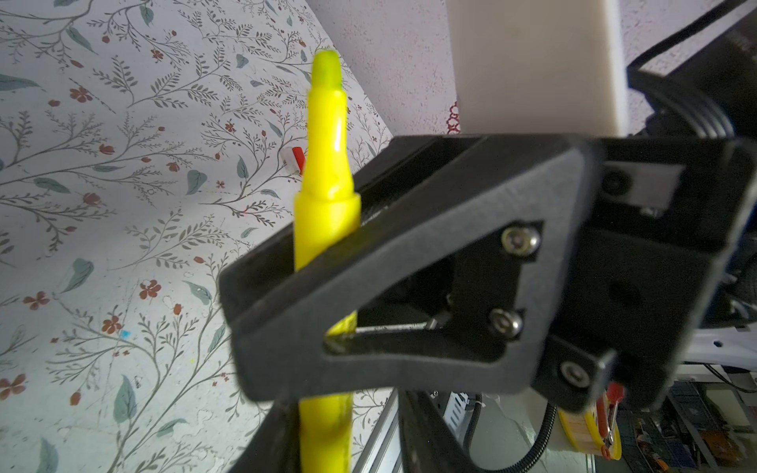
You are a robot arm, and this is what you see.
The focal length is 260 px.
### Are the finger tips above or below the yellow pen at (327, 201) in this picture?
below

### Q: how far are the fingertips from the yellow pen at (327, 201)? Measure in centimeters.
6.9 centimeters

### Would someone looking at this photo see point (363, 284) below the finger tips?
no

